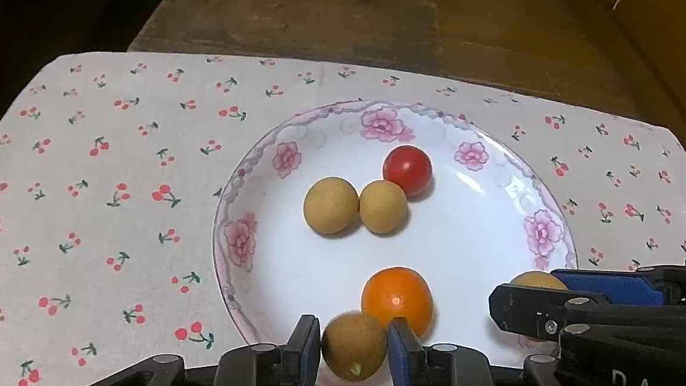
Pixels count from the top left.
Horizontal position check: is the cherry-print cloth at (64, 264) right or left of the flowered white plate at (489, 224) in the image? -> Left.
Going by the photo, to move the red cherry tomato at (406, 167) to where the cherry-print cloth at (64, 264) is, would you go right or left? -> Left.
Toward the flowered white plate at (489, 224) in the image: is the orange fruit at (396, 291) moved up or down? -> Up.
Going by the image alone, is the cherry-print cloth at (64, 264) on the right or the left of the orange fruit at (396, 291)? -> Left.
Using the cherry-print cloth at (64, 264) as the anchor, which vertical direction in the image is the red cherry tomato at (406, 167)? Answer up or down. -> Up.
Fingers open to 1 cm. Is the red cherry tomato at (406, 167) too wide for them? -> Yes.
